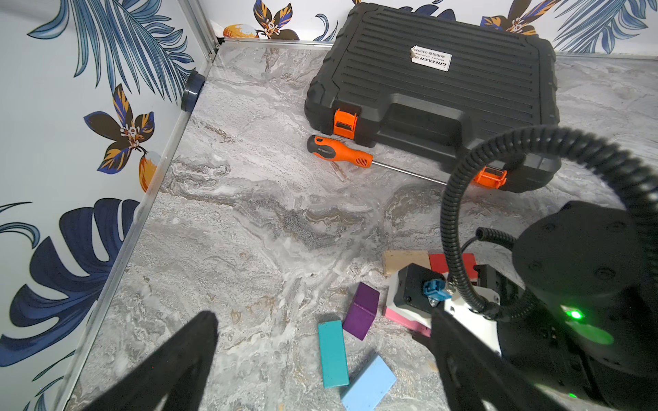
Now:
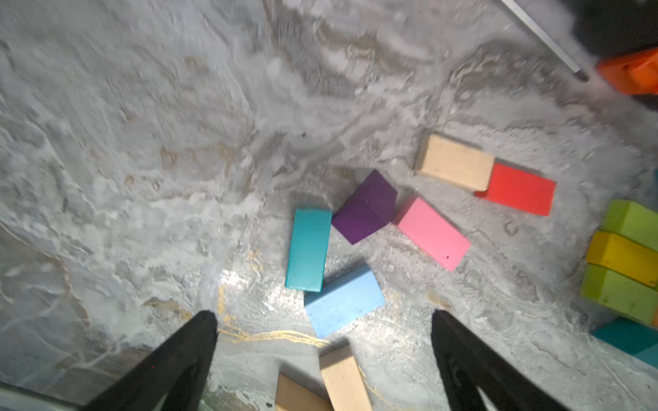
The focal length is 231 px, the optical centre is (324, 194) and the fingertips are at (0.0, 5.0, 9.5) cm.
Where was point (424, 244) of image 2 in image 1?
[409, 325]
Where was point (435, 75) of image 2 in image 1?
[376, 216]
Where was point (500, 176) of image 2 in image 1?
[436, 260]
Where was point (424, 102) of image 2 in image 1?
[375, 232]
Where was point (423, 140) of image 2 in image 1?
[382, 255]
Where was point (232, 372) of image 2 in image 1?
out of view
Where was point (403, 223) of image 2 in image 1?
[389, 312]
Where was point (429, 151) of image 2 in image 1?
[386, 261]
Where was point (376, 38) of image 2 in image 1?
[338, 209]
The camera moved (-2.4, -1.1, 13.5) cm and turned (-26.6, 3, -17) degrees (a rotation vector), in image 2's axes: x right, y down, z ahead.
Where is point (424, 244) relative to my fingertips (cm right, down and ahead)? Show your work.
Match in image 1: (409, 325)
Lens distortion: small
With the camera's turn undone = (409, 325) rotated by (26.6, -3, 17) degrees = (364, 220)
Disparity in x = 364 − 424 = -60 px
Pixels from centre = 364 − 324 = 40 px
Depth = (focal length × move right − pixels from centre × move ahead) ÷ disparity = (231 × (-2.4) − 40 × 13.5) ÷ (-60) = (-554.4 − 540) ÷ (-60) = -1094.4 ÷ (-60) = 18.2 cm
Right of the camera ≈ 7.9 cm
Down from the camera ≈ 3.7 cm
From the fingertips = (right, down, depth) − fingertips = (7.9, 3.7, 18.2) − (0.0, 5.0, 9.5) = (7.9, -1.3, 8.7) cm
Between the fingers? no
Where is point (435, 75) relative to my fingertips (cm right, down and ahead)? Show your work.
Match in image 1: (376, 216)
Lens distortion: small
With the camera's turn undone = (376, 216) rotated by (26.6, -3, 17) degrees = (373, 120)
Disparity in x = 373 − 435 = -62 px
Pixels from centre = 373 − 324 = 49 px
Depth = (focal length × move right − pixels from centre × move ahead) ÷ disparity = (231 × (-2.4) − 49 × 13.5) ÷ (-62) = (-554.4 − 661.5) ÷ (-62) = -1215.9 ÷ (-62) = 19.6 cm
Right of the camera ≈ 9.5 cm
Down from the camera ≈ -9.5 cm
From the fingertips = (right, down, depth) − fingertips = (9.5, -9.5, 19.6) − (0.0, 5.0, 9.5) = (9.5, -14.5, 10.1) cm
Between the fingers? no
